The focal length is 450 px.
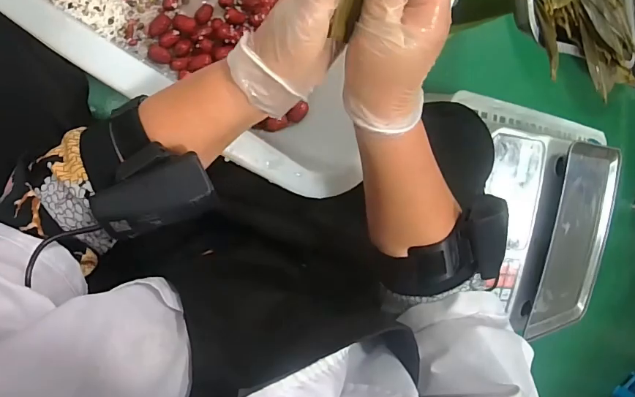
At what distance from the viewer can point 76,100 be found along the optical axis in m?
0.300

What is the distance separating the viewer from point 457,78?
112.2 cm

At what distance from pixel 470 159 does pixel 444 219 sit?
0.247 meters

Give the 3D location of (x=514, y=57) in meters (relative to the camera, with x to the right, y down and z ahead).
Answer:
(0.593, -0.372, 1.177)

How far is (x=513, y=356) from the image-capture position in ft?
0.999

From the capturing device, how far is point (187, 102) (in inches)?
10.00

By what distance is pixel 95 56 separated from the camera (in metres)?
0.274

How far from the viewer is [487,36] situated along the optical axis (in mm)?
1071

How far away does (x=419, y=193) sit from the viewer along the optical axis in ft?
1.055

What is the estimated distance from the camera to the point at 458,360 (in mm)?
296

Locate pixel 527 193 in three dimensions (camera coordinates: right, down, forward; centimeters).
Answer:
(34.2, 0.5, 67.2)

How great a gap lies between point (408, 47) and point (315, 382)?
186mm

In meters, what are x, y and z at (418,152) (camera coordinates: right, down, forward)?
(0.072, -0.030, 0.311)

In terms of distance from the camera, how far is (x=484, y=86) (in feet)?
3.959

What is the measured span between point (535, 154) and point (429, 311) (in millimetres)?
423
